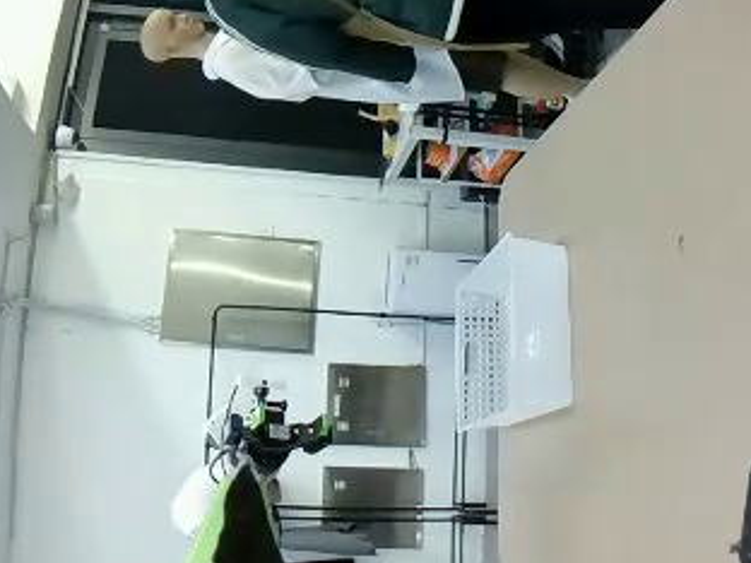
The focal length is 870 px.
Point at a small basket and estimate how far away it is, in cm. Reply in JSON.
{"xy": [509, 301], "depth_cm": 117.9}
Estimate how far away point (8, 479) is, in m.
3.59
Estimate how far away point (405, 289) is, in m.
4.30
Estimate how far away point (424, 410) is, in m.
4.29
